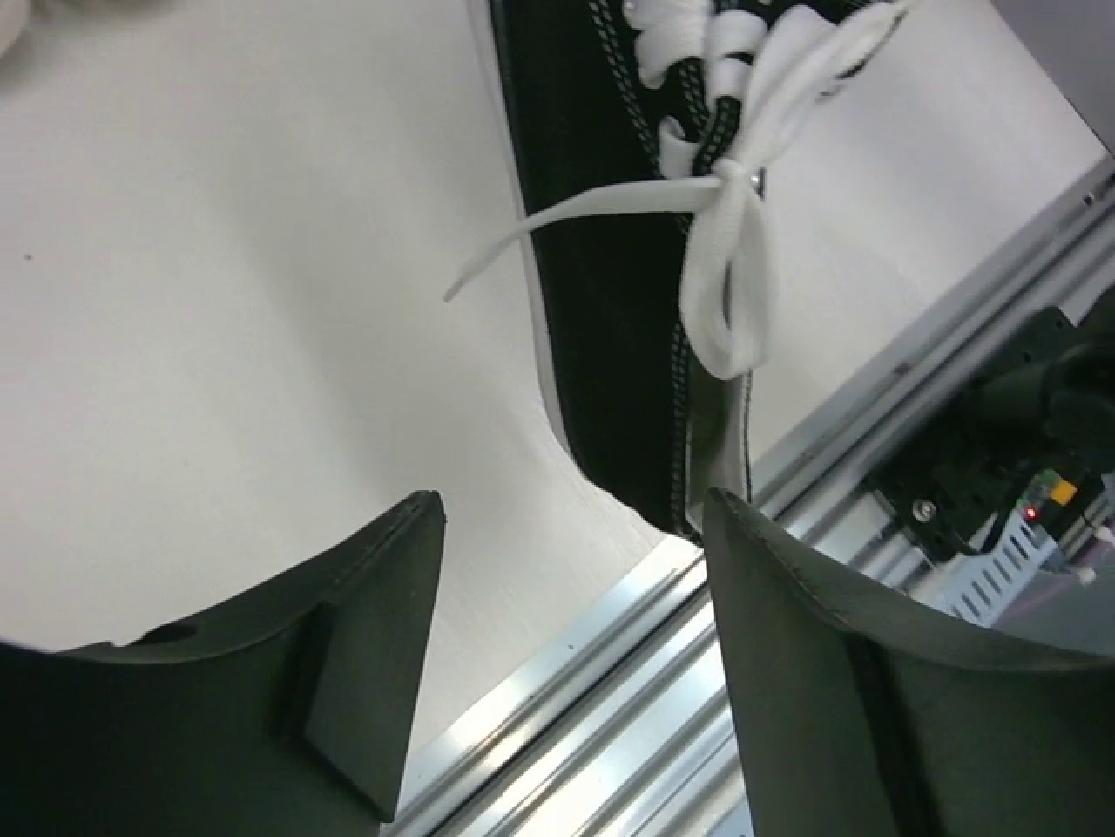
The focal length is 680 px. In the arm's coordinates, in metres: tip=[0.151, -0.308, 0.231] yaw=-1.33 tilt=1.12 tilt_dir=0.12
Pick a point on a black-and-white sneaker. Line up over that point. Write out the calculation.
Black-and-white sneaker: pixel (652, 112)
Where the gripper would land: (477, 552)
Error right in the image: about 0.020 m
Error up in the image: about 0.098 m
Image right, in the arm's axes = (cos(yaw), sin(yaw)) = (cos(-1.33), sin(-1.33)) = (0.238, -0.971)
Image up, in the arm's axes = (-sin(yaw), cos(yaw)) = (0.971, 0.238)
Move = error right * image right + error up * image up = 0.020 * (0.238, -0.971) + 0.098 * (0.971, 0.238) = (0.100, 0.004) m
New position = tip + move = (0.151, -0.308) + (0.100, 0.004) = (0.251, -0.304) m
Distance to move = sqrt(0.100^2 + 0.004^2) = 0.100 m
Lined up before the move (within 0.02 m)? 0.100 >= 0.02, so no
